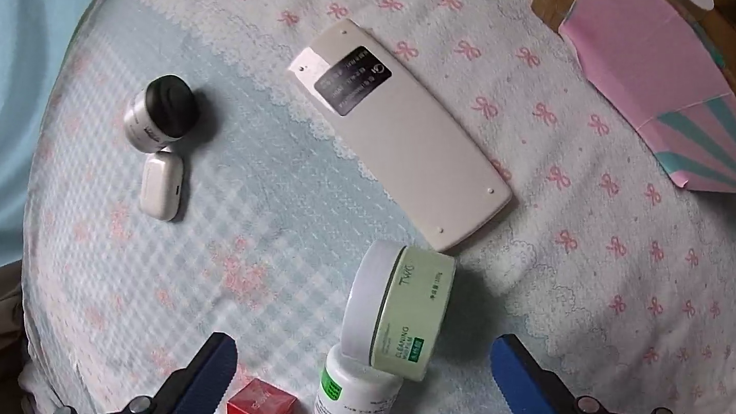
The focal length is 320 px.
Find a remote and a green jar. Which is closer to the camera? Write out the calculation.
Remote: pixel (402, 140), depth ≈ 16.7 cm
Green jar: pixel (405, 310), depth ≈ 13.5 cm
Comparison: 13.5 < 16.7
Closer to the camera: green jar
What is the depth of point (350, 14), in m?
0.172
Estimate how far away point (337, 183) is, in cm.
19.7
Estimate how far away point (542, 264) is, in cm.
16.9
